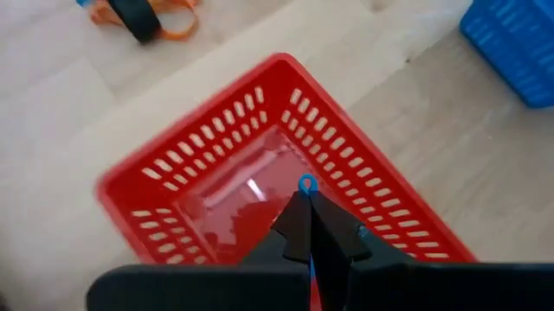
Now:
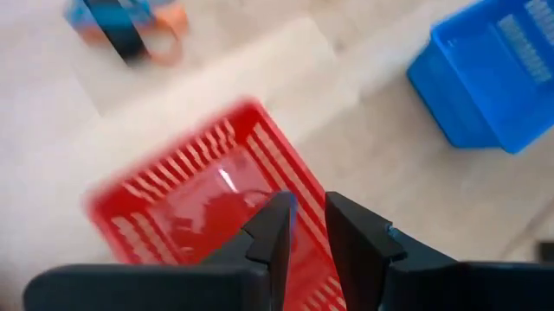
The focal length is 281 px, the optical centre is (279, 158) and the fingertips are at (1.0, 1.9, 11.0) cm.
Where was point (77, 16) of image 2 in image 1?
out of view
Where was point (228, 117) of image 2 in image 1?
[259, 81]
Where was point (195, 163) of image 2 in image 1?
[222, 143]
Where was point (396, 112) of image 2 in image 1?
[453, 73]
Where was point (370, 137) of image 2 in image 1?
[424, 104]
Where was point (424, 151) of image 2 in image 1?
[493, 115]
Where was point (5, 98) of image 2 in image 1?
[4, 99]
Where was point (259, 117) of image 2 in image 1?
[297, 79]
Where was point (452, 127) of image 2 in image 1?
[525, 84]
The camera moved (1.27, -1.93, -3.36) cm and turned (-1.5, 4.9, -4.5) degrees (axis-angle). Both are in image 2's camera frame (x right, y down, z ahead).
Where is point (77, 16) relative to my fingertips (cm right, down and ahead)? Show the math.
Match in image 1: out of view, so can't triangulate
Depth by eye: about 19.4 cm
Right of the camera: about -14.1 cm
Down from the camera: about -9.9 cm
Offset = (right, down, depth) - fingertips = (-14.1, -9.9, 19.4) - (1.0, 1.9, 11.0) = (-15.1, -11.8, 8.4) cm
Is that point where the fingertips would close? no
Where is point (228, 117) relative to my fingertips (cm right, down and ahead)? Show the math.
Match in image 1: (259, 81)
Lens distortion: small
Corrected for the turn = (259, 81) rotated by (1.5, -4.9, 4.5) degrees = (241, 70)
Shift in y = 70 - 117 = -47 px
Pixels from centre = 70 - 158 = -88 px
Depth = (focal length * move down - pixels from centre * move ahead) / shift = (281 * (-1.93) - (-88) * (-3.36)) / (-47) = (-542.33 - 295.68) / (-47) = -838.01 / (-47) = 17.8 cm
Right of the camera = (x - centre x) * depth / focal length = (228 - 279) * 17.8 / 281 = -3.2 cm
Down from the camera = (y - centre y) * depth / focal length = (117 - 158) * 17.8 / 281 = -2.6 cm
Offset = (right, down, depth) - fingertips = (-3.2, -2.6, 17.8) - (1.0, 1.9, 11.0) = (-4.2, -4.5, 6.8) cm
Is that point where the fingertips would close? no
